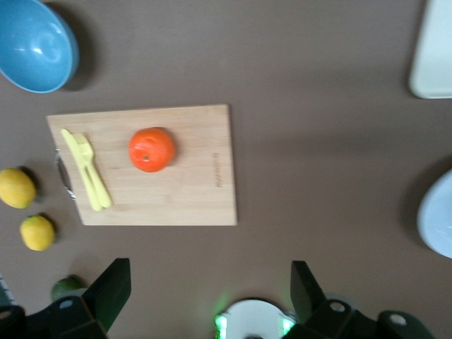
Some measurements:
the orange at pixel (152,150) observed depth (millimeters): 440
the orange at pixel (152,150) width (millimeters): 76
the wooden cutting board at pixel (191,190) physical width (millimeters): 328
